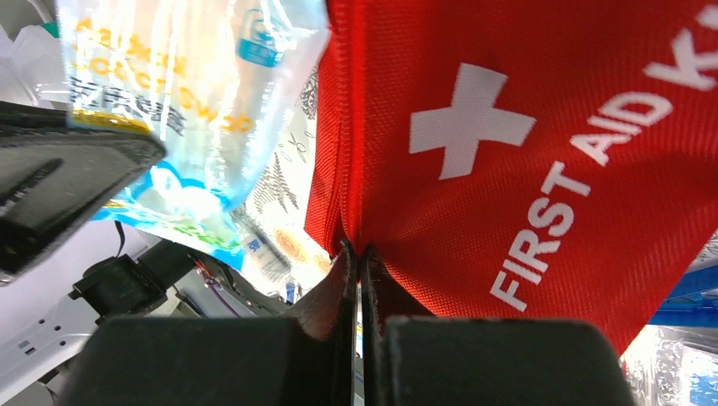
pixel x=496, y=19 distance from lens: 4 inches
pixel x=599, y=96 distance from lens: 4 inches
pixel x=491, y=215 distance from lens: 5 inches
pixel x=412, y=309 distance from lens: 3 inches
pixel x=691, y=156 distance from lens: 4 inches
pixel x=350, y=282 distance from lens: 4 inches
